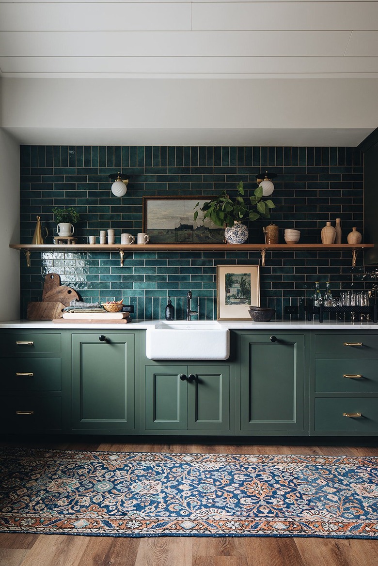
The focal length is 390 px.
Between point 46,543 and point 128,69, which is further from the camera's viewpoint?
point 128,69

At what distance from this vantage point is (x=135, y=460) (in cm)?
267

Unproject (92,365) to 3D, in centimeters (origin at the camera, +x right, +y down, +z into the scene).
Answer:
(-71, 61, 290)

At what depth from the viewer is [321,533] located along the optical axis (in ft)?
6.19

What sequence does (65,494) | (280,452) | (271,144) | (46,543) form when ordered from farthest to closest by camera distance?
1. (271,144)
2. (280,452)
3. (65,494)
4. (46,543)

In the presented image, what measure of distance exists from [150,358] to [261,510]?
1199mm

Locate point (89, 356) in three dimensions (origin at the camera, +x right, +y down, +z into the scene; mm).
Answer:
(-737, 541, 2908)

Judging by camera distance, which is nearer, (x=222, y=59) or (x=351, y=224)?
(x=222, y=59)

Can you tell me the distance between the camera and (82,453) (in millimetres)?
2771

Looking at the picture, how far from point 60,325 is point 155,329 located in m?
0.71

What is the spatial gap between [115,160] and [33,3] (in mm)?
1269

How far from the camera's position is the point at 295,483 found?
2.36 m

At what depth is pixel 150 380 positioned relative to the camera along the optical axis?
289 cm

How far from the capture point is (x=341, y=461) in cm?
269

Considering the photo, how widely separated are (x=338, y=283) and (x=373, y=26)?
195cm

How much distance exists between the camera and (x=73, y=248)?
3.40 metres

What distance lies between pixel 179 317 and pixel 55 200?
1.54 meters

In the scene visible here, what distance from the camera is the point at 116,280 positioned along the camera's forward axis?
3.53 metres

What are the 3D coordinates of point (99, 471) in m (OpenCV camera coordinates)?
(-0.57, 1.20, 2.49)

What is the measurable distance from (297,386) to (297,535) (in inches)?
44.8

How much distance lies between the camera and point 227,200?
323cm

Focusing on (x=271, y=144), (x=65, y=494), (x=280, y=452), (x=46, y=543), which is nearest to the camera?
(x=46, y=543)
